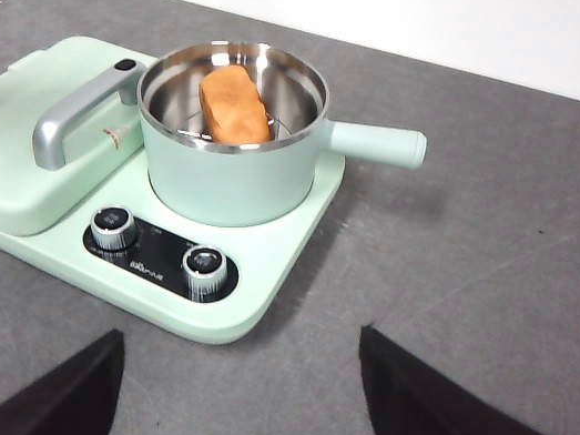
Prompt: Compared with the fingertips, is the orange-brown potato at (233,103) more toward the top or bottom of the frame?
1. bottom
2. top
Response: 2

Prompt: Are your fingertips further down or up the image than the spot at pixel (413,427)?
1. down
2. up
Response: 2

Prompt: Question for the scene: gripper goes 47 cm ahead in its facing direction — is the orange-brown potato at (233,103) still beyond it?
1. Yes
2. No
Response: 2

